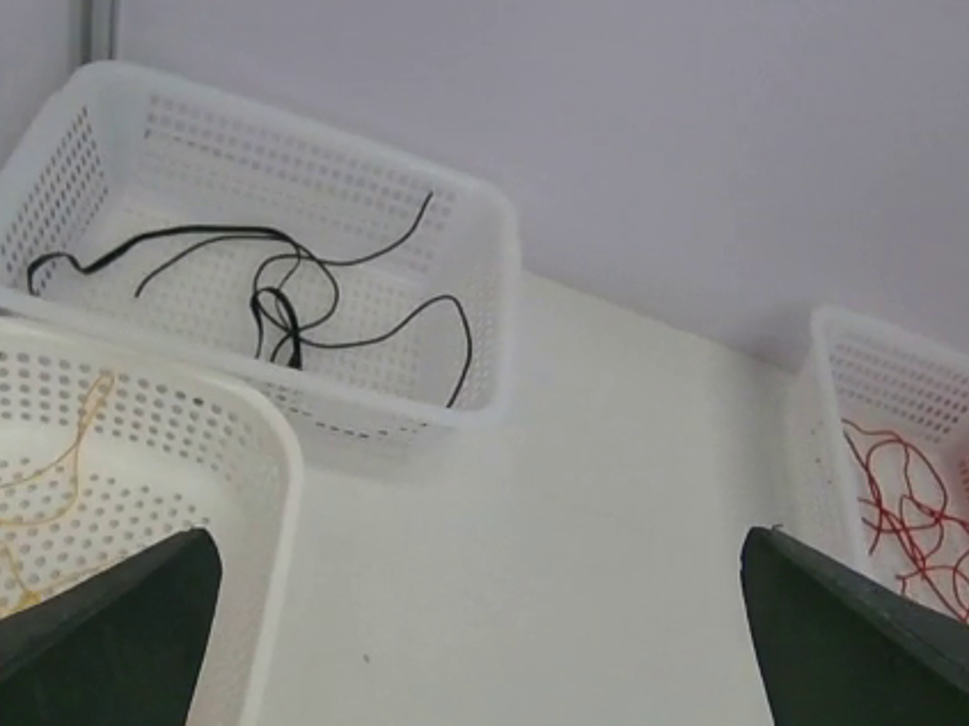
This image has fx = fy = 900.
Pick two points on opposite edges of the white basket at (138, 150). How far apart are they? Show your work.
Physical size ≈ 35.2 cm
Opposite edges: (6, 165), (508, 346)
Apparent size = √((508 - 6)² + (346 - 165)²) = 534 px
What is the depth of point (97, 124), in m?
0.671
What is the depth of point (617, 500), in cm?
73.2
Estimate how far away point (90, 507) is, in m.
0.564
